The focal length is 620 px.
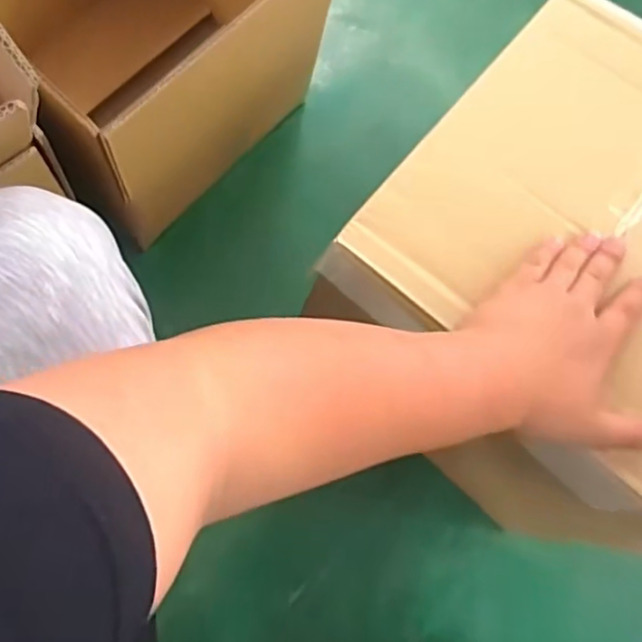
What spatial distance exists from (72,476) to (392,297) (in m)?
0.332

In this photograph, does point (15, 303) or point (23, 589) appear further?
point (15, 303)

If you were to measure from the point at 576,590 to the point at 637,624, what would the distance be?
0.192 feet

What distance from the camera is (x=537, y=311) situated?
1.583 feet

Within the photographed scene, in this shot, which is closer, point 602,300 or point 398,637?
point 602,300

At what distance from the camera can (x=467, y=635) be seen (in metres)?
0.804

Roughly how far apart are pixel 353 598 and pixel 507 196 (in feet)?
1.614

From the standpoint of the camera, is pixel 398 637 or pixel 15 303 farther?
pixel 398 637

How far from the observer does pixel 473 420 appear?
1.348ft

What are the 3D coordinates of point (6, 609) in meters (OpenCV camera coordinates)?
(-0.083, 0.073, 0.172)

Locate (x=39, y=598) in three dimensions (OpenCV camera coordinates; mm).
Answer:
(-79, 74, 183)

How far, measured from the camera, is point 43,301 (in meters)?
0.324

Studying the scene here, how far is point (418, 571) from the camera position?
81.0 centimetres

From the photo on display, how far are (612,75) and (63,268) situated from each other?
509mm

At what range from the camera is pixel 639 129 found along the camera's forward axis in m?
0.563

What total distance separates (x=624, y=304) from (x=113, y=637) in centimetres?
41.8

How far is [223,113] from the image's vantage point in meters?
0.634

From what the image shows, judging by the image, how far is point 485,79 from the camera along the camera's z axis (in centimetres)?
55.3

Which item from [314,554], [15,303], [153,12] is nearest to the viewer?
[15,303]

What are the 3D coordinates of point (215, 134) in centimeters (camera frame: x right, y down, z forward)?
(-12.0, -21.4, 67.3)

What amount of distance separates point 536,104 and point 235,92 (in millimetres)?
288

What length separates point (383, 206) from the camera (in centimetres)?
51.2

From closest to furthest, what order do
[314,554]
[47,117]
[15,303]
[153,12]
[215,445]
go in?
[215,445]
[15,303]
[47,117]
[314,554]
[153,12]
